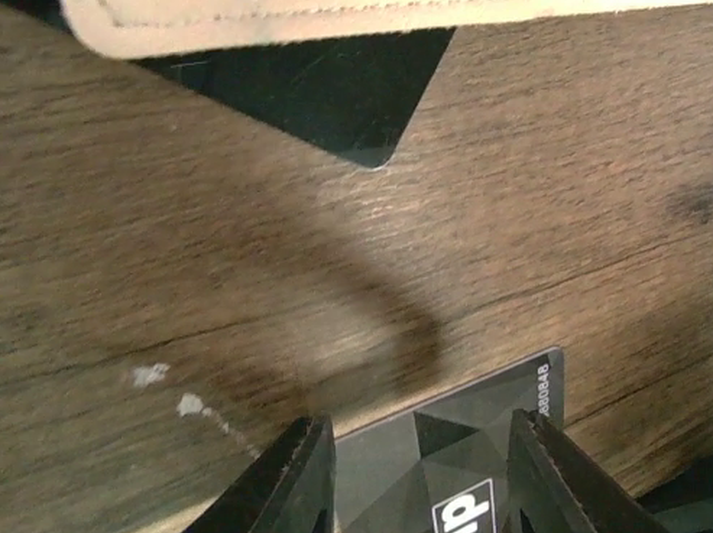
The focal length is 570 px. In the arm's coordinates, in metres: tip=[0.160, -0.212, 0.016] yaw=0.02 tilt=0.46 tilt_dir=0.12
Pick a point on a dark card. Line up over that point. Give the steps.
Dark card: pixel (421, 474)
Spot straight below the gripper: (395, 407)
Error right in the image ~ 0.006 m
Error up in the image ~ -0.019 m
Image right, in the arm's axes = (cos(yaw), sin(yaw)) = (cos(0.02), sin(0.02)) = (1.000, 0.020)
Image up, in the arm's axes = (-sin(yaw), cos(yaw)) = (-0.020, 1.000)
Move = error right * image right + error up * image up = 0.006 * (1.000, 0.020) + (-0.019) * (-0.020, 1.000) = (0.006, -0.019) m
New position = tip + move = (0.160, -0.212) + (0.006, -0.019) = (0.166, -0.231) m
Length of the move = sqrt(0.006**2 + (-0.019)**2) = 0.01992 m
Lined up before moving (within 0.02 m)? 0.01992 < 0.02, so yes
